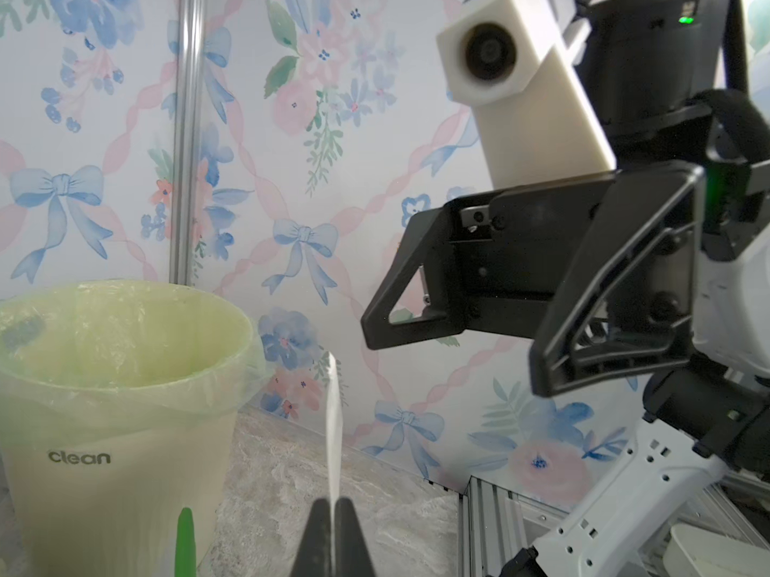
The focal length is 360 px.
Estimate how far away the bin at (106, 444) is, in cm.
32.1
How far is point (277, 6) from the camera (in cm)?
63.6
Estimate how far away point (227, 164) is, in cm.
74.8
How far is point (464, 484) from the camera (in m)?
0.75
